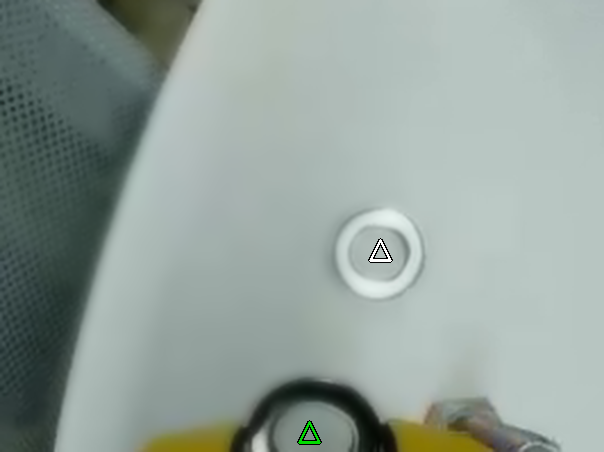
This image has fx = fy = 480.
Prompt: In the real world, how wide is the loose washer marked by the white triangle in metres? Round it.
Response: About 0.04 metres.

